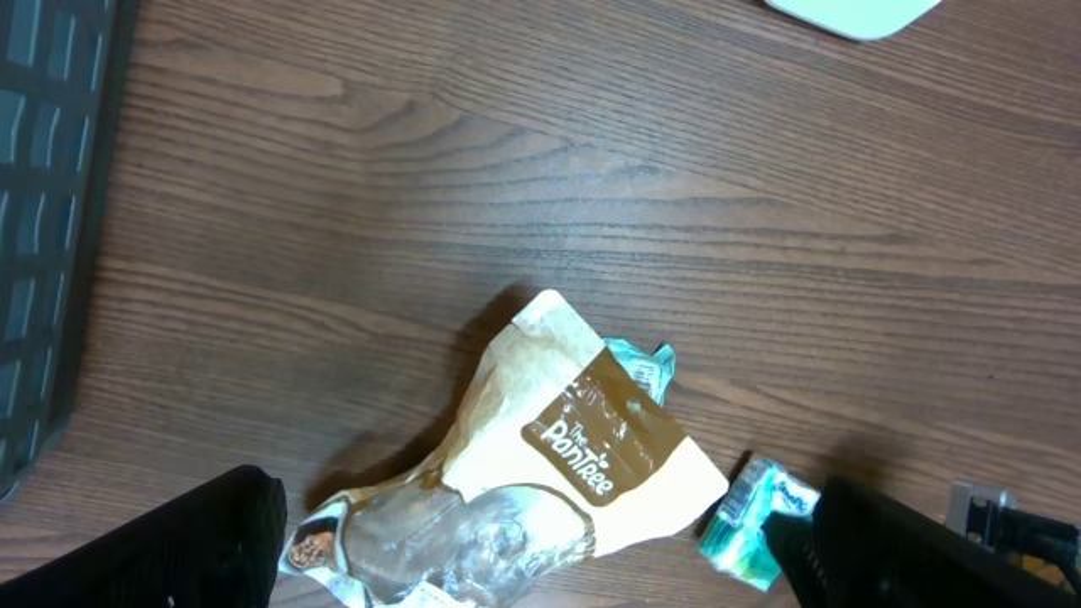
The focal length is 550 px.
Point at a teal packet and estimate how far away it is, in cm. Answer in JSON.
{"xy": [767, 492], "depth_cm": 35.5}
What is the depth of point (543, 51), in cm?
31.3
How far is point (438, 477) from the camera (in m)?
0.283
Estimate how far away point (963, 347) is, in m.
0.383
